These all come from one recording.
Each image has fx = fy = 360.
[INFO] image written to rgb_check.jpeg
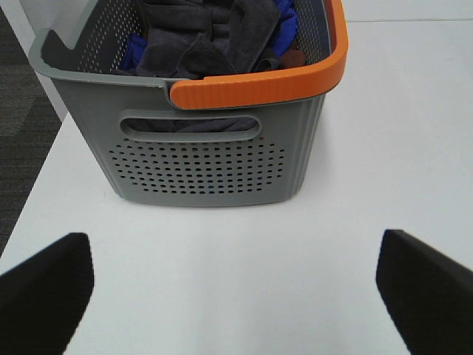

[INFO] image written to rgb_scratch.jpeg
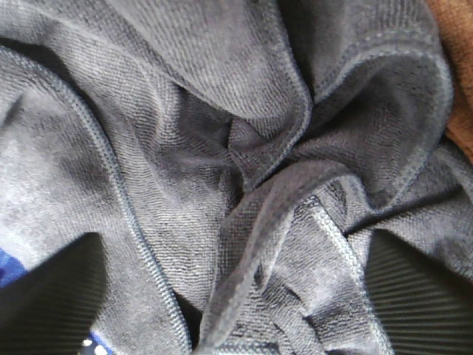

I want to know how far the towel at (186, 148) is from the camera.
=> Around 160 mm.
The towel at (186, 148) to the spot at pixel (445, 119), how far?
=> Around 99 mm.
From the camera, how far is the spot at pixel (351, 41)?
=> Around 102 mm.
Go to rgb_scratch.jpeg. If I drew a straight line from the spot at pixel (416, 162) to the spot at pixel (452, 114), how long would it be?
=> Around 26 mm.
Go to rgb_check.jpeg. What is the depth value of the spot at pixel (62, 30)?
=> Around 553 mm.
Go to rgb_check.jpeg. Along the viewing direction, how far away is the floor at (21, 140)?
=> Around 1478 mm.
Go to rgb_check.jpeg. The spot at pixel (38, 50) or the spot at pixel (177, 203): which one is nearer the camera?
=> The spot at pixel (38, 50).
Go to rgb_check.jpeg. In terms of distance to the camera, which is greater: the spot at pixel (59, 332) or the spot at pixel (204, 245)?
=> The spot at pixel (204, 245).
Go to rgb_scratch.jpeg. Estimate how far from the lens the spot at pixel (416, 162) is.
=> Around 140 mm.
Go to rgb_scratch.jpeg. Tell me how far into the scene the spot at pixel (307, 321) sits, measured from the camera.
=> Around 173 mm.
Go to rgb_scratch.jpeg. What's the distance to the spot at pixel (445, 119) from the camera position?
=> Around 119 mm.
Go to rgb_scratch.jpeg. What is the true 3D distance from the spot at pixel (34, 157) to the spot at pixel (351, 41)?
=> Around 132 mm.
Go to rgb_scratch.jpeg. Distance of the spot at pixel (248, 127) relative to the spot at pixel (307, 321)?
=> Around 97 mm.
